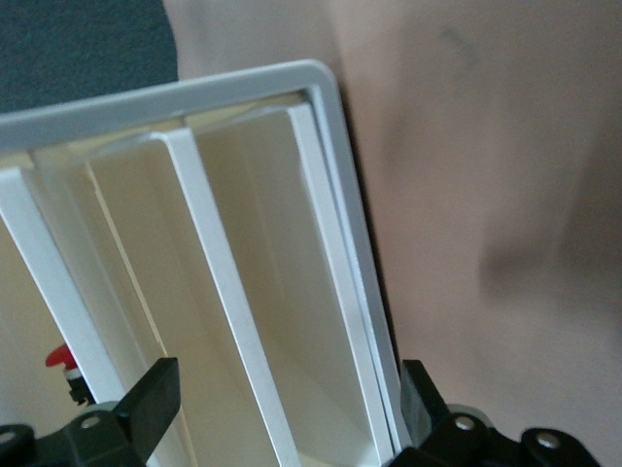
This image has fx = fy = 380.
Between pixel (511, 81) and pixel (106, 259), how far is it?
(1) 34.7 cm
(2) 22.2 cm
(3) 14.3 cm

(2)

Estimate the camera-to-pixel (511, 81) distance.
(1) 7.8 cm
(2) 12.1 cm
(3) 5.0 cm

(2)

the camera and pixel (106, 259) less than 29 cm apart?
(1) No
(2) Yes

(2)

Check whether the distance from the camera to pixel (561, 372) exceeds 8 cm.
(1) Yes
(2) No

(1)

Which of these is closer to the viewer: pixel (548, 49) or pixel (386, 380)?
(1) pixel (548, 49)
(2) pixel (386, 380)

(1)

